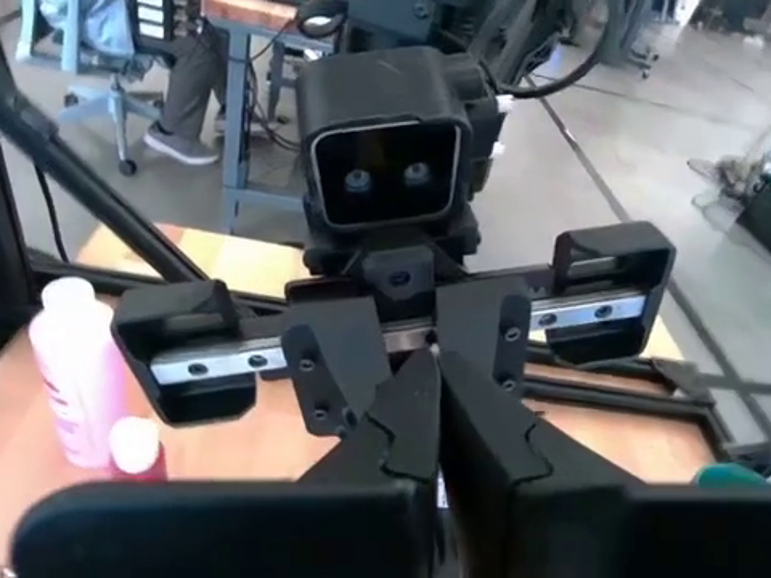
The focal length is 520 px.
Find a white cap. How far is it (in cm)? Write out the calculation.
Pixel: (134, 439)
Edges: (110, 445), (158, 445)
Size in pixels = 158 − 110 = 48 px
Real size ≈ 2.8 cm
Depth = focal length × real size ÷ size in pixels = 520 × 2.8 ÷ 48 = 30.3 cm
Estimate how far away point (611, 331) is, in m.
0.20
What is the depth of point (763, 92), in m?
4.98
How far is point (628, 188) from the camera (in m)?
3.30
